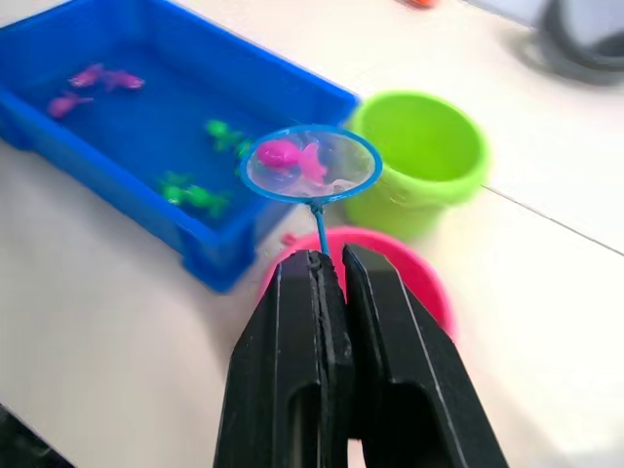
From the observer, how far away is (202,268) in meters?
0.286

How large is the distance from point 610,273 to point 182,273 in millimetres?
390

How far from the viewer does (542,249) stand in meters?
0.363

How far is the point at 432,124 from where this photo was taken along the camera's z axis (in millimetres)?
328

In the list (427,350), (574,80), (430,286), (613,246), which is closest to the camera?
(427,350)

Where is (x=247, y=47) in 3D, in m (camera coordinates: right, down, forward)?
(-0.059, -0.170, 0.350)

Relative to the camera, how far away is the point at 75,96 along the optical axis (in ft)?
1.209

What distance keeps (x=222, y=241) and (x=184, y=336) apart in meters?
0.084

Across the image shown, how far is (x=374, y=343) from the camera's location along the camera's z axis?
0.201 feet

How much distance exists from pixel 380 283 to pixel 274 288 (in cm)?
2.0

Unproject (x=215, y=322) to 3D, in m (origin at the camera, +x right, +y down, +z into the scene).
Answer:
(-0.071, 0.067, 0.282)

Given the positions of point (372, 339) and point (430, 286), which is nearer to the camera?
point (372, 339)

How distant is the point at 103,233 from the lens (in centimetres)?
31.1

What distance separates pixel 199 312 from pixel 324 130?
162 mm

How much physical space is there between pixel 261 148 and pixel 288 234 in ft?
0.379

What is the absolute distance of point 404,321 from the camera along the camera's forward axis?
0.064 m

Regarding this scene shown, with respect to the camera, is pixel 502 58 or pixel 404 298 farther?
pixel 502 58

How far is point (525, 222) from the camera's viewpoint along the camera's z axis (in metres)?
0.378

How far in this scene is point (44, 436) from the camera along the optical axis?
0.774 feet

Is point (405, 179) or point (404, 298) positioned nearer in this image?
point (404, 298)

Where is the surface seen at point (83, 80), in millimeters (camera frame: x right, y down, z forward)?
(-229, -151, 378)

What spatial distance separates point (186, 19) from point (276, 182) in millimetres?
265

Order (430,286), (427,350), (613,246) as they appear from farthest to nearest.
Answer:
(613,246) → (430,286) → (427,350)
